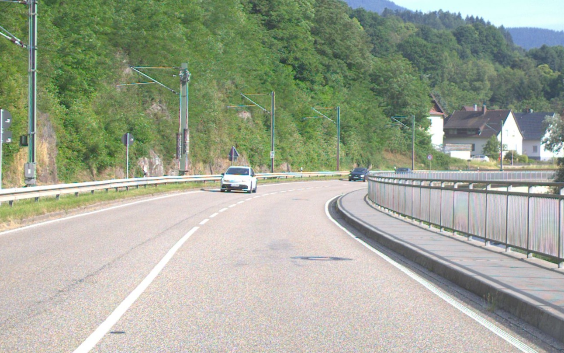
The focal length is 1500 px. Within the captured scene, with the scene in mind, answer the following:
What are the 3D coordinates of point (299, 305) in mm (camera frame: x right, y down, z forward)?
(199, 1428, 16730)

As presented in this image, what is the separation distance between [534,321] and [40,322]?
500 centimetres

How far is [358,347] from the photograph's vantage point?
1290 cm

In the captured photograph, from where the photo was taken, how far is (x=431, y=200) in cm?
3974

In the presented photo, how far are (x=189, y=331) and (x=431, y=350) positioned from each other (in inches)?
96.8

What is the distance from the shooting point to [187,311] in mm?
15916

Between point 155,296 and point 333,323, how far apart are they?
3.39 meters

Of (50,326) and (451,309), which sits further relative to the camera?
(451,309)

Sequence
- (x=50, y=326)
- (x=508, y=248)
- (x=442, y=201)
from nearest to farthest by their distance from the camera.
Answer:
(x=50, y=326)
(x=508, y=248)
(x=442, y=201)

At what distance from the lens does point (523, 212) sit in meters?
25.2

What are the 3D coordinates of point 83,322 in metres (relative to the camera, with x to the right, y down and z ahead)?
(-1.92, 1.40, 14.49)

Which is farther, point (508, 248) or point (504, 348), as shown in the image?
point (508, 248)

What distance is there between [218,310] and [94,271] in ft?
18.5

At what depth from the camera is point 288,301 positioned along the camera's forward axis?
17.3 meters

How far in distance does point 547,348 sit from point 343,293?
575 centimetres

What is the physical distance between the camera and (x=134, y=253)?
2616 cm

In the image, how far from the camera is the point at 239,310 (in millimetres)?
16009

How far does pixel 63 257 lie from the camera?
24157mm

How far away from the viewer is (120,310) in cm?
1558

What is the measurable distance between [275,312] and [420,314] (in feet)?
5.07

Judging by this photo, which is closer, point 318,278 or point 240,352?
point 240,352

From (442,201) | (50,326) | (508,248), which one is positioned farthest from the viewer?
(442,201)

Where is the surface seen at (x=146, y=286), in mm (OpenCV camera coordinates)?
(-1725, 1387, 18987)
